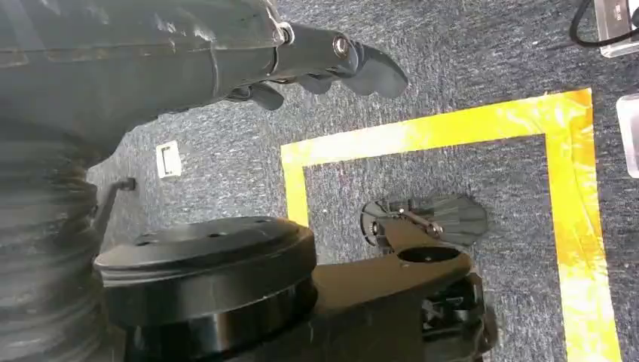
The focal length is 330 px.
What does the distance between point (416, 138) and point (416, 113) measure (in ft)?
0.153

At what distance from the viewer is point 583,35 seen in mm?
475

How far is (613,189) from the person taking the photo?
46.7 cm

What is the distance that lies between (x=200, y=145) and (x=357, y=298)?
897 millimetres

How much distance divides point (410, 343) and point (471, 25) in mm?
552

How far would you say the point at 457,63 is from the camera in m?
0.565

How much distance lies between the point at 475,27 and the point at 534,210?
0.319 metres

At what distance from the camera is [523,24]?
0.509 meters

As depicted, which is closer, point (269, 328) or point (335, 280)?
point (269, 328)

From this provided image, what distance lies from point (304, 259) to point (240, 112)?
772 mm

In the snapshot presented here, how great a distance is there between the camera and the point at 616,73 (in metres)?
0.458

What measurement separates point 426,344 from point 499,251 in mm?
434

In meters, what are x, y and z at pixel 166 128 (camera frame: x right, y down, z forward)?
(-0.519, -0.187, 1.038)

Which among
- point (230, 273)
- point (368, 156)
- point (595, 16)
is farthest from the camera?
point (368, 156)

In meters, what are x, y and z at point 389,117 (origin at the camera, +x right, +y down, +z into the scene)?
(0.123, -0.137, 0.639)

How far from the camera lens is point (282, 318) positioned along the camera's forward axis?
0.469 ft

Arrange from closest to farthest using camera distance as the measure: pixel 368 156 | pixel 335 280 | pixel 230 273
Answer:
pixel 230 273 → pixel 335 280 → pixel 368 156

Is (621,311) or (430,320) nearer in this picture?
(430,320)

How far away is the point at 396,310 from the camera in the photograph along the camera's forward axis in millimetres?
174

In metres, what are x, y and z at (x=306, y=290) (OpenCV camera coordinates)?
(-0.010, 0.051, 0.160)

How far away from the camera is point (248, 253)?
0.135 m

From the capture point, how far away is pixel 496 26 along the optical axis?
528 mm

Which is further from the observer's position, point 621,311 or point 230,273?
point 621,311
